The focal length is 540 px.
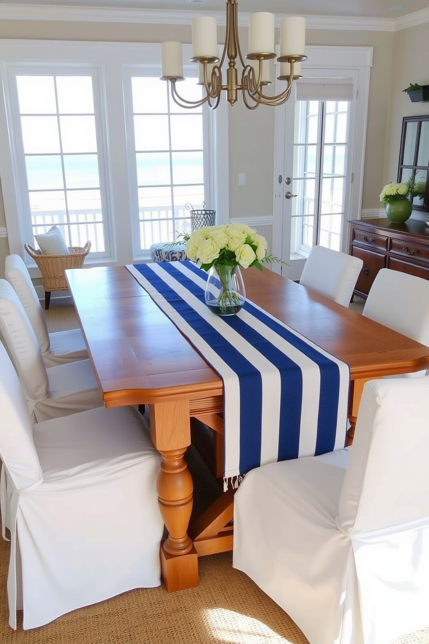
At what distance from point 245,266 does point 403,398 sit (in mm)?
929

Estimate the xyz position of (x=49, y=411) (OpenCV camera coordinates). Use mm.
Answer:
(-694, 377, 2283)

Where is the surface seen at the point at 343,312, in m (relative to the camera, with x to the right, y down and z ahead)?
(0.56, -0.04, 2.35)

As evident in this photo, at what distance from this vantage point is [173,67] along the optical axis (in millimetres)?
2533

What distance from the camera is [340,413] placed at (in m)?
1.83

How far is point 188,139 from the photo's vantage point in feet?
17.4

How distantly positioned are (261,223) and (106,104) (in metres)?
1.85

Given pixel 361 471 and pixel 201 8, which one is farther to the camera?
pixel 201 8

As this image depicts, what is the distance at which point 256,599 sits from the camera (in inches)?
71.5

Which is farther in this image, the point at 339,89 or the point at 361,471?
the point at 339,89

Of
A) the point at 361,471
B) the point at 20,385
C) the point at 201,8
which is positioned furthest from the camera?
the point at 201,8

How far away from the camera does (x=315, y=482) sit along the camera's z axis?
165cm

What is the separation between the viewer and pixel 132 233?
5.36 meters

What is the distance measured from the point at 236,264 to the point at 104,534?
1060 millimetres

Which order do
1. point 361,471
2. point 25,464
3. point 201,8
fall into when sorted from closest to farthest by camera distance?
point 361,471 < point 25,464 < point 201,8

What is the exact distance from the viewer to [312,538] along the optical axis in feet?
4.96

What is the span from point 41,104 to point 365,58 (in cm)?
309

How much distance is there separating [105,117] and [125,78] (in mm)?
397

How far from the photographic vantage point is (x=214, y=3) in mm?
4449

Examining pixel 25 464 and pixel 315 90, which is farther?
pixel 315 90

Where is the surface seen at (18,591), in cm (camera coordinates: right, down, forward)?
(-62, 85, 172)

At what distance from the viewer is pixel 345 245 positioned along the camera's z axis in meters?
5.85

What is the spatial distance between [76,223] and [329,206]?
2603 mm
